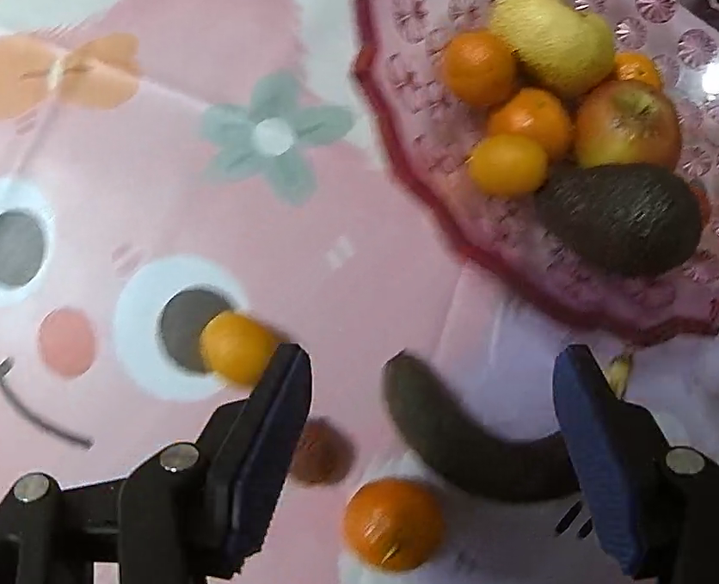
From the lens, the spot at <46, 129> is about 24.5 centimetres away.
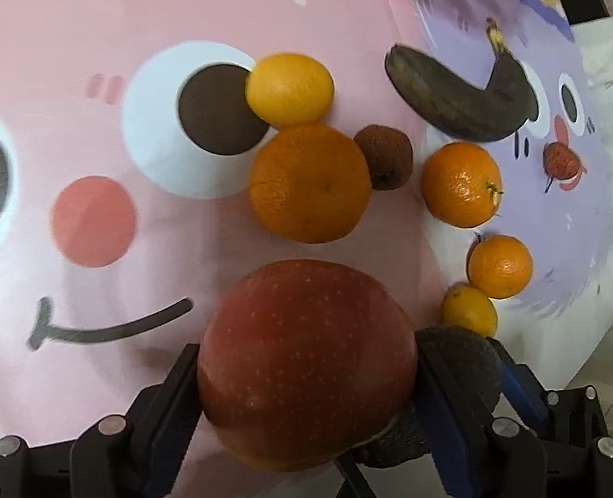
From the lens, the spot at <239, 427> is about 8.6 centimetres away.
